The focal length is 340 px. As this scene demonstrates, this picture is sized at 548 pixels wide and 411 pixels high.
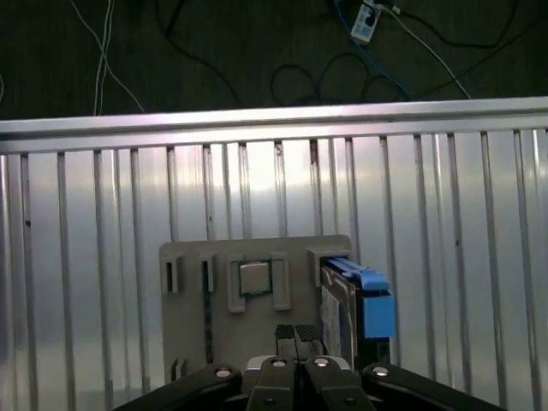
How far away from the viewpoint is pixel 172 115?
0.376 metres

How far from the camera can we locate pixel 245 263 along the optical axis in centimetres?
35.7

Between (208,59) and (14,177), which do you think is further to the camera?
(208,59)

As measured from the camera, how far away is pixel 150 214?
1.229 feet

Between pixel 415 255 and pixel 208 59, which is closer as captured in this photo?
pixel 415 255

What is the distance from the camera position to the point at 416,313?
38.1 cm

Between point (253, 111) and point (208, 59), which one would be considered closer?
point (253, 111)

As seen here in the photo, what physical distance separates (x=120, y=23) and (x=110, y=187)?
111.2cm

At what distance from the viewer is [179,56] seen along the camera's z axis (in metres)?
1.207

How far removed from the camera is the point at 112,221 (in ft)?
1.222

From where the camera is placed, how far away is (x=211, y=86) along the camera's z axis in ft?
3.963

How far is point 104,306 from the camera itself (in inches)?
14.57

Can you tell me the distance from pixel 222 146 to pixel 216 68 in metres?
0.948

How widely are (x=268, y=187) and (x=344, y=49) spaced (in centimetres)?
106.0

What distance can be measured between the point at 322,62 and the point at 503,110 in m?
0.945

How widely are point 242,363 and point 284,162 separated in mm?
224

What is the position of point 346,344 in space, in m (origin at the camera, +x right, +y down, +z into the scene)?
(0.054, 0.098, 0.246)

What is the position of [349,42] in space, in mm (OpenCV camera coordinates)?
(286, -613, 1239)

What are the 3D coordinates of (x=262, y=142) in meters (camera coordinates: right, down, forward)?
(-0.011, -0.075, 0.382)

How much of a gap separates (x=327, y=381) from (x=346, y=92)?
125.9 centimetres

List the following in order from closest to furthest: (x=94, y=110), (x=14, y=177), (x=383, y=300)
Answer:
(x=383, y=300)
(x=14, y=177)
(x=94, y=110)

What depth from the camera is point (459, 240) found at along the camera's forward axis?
39.2 centimetres

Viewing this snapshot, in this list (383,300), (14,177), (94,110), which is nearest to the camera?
(383,300)
